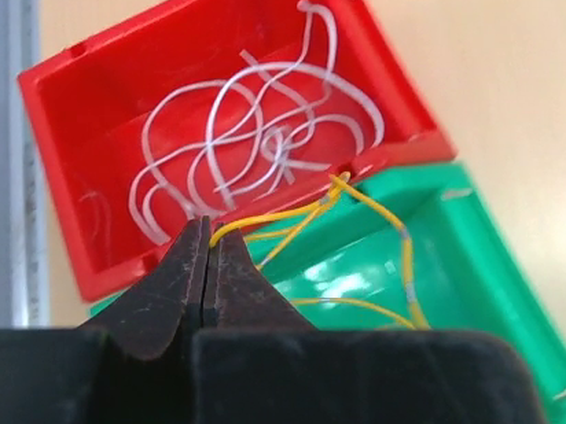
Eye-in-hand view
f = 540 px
What's the distance between the spot at pixel <489, 13> and the spot at pixel <307, 126>, in meters? Tell me briefly. -> Around 0.122m.
What's the distance between the spot at pixel <507, 92> and the spot at pixel <17, 104>, in meters? Tell me briefly. -> Around 0.313m.
What's the distance between the spot at pixel <4, 409> and the spot at pixel <375, 325>, in meters? Tell me briefly. -> Around 0.262m.
Depth-wise, which is further back, the spot at pixel <17, 104> or the spot at pixel <4, 409>? Tell me briefly. -> The spot at pixel <17, 104> is the more distant one.
Depth estimate for the spot at pixel <489, 13>, please. I need it in meters. Tell me briefly. -> Estimated at 0.305m.
For this image, determine the depth of the spot at pixel <172, 121>. I need it in meters. Tell me briefly. -> Maybe 0.308m.
What's the camera depth reading for the spot at pixel <307, 126>, in meters? Tell me briefly. -> It's roughly 0.300m from the lens.
